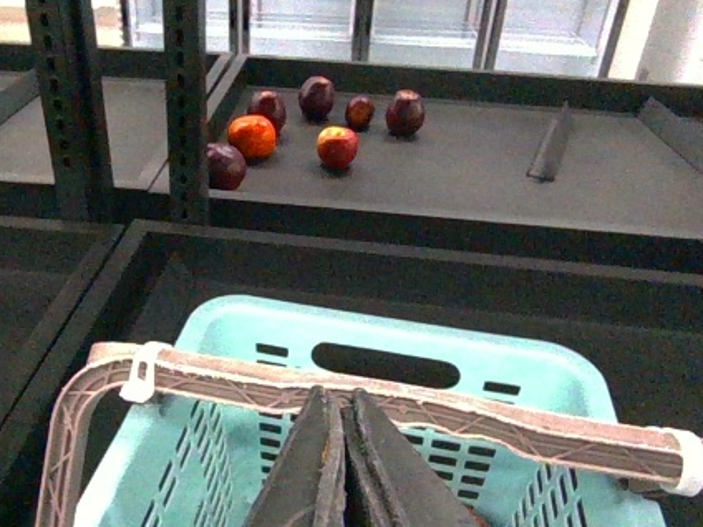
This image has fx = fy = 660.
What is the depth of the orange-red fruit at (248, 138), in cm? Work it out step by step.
Physical size ≈ 8.9 cm
Edges: (227, 138), (276, 138)
Apparent size = 276 - 227 = 49 px
Distance from the camera = focal length × physical size / apparent size = 660 × 8.9 / 49 = 119.9 cm
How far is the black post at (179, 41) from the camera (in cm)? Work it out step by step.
Physical size ≈ 4.6 cm
Edges: (164, 42), (204, 41)
Apparent size = √((204 - 164)² + (42 - 41)²) = 40 px
Distance from the camera = focal length × physical size / apparent size = 660 × 4.6 / 40 = 75.9 cm
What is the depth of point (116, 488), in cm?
34.1
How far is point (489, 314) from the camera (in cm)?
80.5
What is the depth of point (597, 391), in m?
0.413
